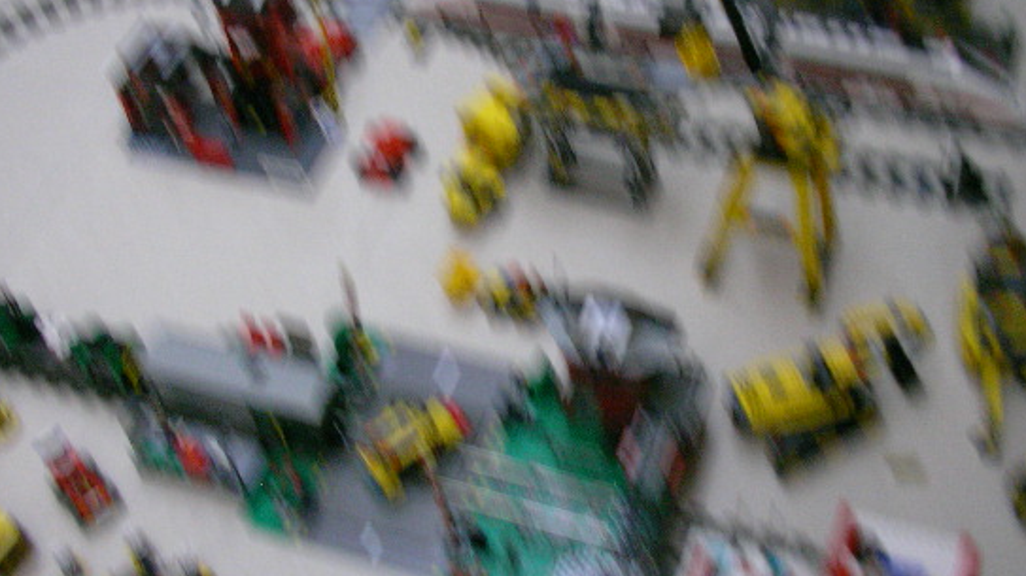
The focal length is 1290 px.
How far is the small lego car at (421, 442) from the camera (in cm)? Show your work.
Edges: (368, 475), (455, 402)
Physical span: about 11.7 cm
Span in pixels = sqrt((455 - 368)^2 + (475 - 402)^2) = 114 px
Depth = focal length * physical span / span in pixels = 1290 * 11.7 / 114 = 132.4 cm
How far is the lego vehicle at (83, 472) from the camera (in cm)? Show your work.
Edges: (40, 437), (104, 517)
Physical span: about 10.5 cm
Span in pixels = sqrt((104 - 40)^2 + (517 - 437)^2) = 102 px
Depth = focal length * physical span / span in pixels = 1290 * 10.5 / 102 = 132.8 cm
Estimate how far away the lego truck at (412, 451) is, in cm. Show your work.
Edges: (367, 473), (453, 401)
Physical span: about 11.5 cm
Span in pixels = sqrt((453 - 367)^2 + (473 - 401)^2) = 112 px
Depth = focal length * physical span / span in pixels = 1290 * 11.5 / 112 = 132.5 cm
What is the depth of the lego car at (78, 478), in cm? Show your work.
Edges: (42, 437), (105, 516)
Physical span: about 10.4 cm
Span in pixels = sqrt((105 - 42)^2 + (516 - 437)^2) = 101 px
Depth = focal length * physical span / span in pixels = 1290 * 10.4 / 101 = 132.8 cm
